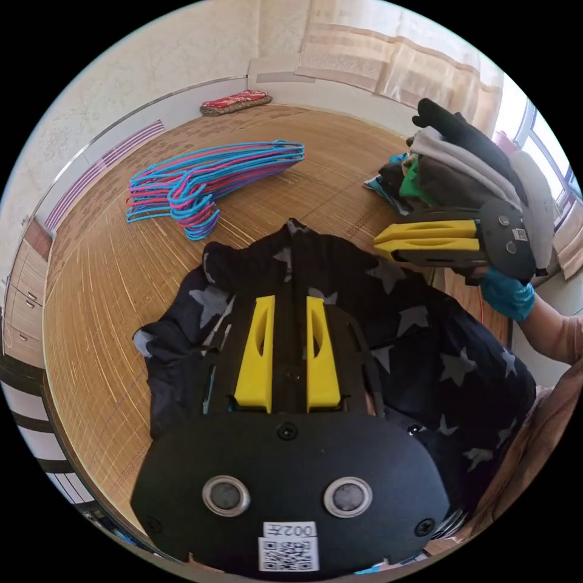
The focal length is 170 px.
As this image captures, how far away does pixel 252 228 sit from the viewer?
1.103 feet

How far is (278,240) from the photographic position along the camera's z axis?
298mm

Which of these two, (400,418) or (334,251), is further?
(334,251)

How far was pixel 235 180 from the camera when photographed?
1.119ft

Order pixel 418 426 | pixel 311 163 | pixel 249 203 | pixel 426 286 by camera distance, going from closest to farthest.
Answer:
pixel 418 426, pixel 426 286, pixel 249 203, pixel 311 163

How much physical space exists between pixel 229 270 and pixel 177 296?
10.7 centimetres

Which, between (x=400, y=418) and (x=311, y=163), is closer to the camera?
(x=400, y=418)

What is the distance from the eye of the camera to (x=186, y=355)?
0.221m

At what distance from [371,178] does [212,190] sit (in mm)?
492

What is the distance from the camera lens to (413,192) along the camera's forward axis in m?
0.271

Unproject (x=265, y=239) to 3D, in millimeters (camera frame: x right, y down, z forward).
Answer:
(-53, -106, 304)

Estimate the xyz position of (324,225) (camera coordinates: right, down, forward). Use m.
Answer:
(0.067, -0.153, 0.346)

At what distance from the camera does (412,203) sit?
0.985 ft

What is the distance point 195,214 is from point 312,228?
230 mm

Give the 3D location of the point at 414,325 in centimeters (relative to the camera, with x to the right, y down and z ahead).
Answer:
(20.3, 4.8, 24.4)

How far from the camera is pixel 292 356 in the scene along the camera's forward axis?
0.220 m

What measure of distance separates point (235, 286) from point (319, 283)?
0.132 metres

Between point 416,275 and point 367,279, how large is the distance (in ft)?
0.353

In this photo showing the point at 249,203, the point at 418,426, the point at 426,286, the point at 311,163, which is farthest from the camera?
the point at 311,163

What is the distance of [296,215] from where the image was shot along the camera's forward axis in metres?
0.357

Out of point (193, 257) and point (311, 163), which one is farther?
point (311, 163)

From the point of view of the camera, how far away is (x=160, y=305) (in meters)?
0.261

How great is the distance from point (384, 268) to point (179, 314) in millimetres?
366
